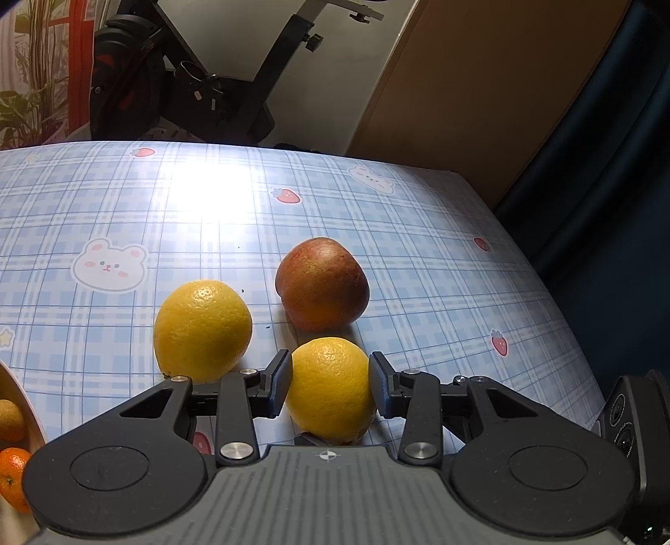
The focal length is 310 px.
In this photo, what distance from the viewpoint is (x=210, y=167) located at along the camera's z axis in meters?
0.304

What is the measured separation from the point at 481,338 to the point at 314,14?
0.806m

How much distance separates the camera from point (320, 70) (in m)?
0.926

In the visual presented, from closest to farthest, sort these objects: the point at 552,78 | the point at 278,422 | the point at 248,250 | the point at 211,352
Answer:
the point at 211,352
the point at 278,422
the point at 248,250
the point at 552,78

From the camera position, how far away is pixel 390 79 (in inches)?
16.67

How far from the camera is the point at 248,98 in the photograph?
75.8 centimetres

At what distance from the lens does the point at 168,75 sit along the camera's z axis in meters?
0.727

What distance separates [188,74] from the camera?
548 millimetres

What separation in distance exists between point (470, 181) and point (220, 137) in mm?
732

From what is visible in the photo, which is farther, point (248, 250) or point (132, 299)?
point (248, 250)

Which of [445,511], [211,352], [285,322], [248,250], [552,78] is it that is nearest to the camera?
[445,511]

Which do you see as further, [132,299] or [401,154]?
[401,154]

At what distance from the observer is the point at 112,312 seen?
17.8 cm

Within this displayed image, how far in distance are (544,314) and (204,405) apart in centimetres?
42.7

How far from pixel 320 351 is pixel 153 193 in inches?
8.86

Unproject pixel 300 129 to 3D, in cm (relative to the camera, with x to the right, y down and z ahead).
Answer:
(-11.1, -60.2, 111.9)

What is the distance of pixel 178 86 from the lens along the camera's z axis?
74.7cm

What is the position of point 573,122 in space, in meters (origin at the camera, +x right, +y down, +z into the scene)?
(0.428, -0.280, 0.363)

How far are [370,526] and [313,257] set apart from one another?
16.6cm

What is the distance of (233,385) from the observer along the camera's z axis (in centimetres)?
9.1

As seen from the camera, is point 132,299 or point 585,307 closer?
point 132,299

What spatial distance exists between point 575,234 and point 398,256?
1.226ft

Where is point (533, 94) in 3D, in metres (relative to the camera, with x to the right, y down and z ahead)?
(0.349, -0.320, 0.373)
